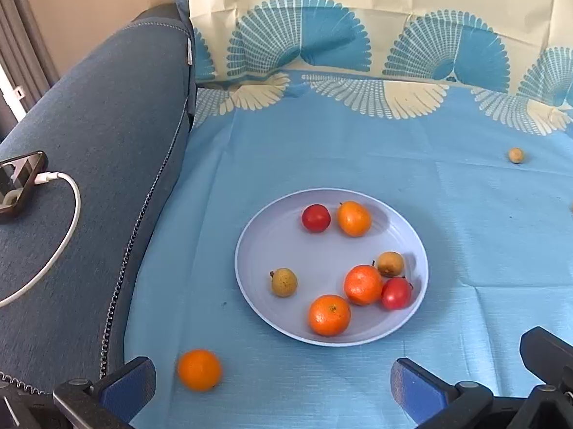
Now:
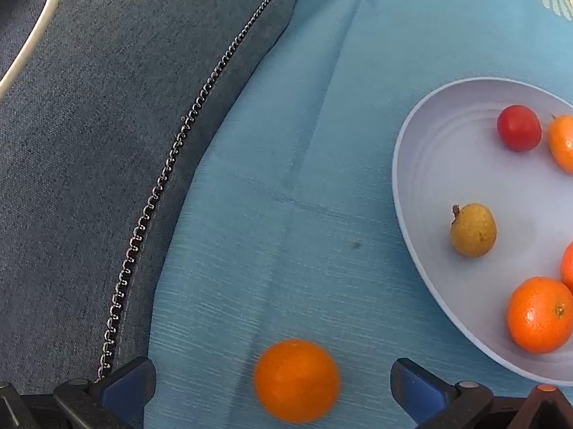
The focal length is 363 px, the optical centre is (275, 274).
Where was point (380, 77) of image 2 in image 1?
[234, 207]
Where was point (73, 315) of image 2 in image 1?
[86, 347]
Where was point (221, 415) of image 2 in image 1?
[165, 397]
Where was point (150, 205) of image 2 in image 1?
[115, 296]
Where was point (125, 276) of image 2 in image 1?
[108, 326]
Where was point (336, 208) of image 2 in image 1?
[212, 287]
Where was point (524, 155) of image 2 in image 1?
[320, 233]
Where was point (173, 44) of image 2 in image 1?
[117, 207]
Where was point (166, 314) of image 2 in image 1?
[131, 347]
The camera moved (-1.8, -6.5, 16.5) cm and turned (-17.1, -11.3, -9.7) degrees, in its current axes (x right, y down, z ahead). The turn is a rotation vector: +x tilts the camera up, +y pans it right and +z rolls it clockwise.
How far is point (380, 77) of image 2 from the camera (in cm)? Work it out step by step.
Same point in image 1: (234, 207)
Lens distortion: too large to triangulate
Estimated depth ≈ 22.0 cm
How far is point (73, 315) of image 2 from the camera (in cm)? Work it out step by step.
Same point in image 1: (86, 347)
Lens distortion: too large to triangulate
Estimated depth ≈ 13.7 cm
